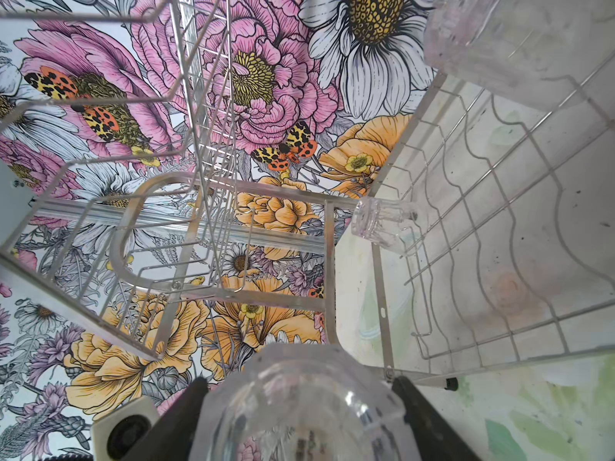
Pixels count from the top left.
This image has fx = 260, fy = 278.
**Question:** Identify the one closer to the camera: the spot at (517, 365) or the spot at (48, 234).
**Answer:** spot at (517, 365)

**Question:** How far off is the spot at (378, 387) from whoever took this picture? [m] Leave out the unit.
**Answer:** 0.084

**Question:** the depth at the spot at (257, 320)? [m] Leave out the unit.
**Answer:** 0.760

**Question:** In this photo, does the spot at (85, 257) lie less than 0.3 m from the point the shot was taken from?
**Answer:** no

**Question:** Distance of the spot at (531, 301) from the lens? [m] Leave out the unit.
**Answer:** 0.228

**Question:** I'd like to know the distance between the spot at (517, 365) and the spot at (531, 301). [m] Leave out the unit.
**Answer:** 0.053

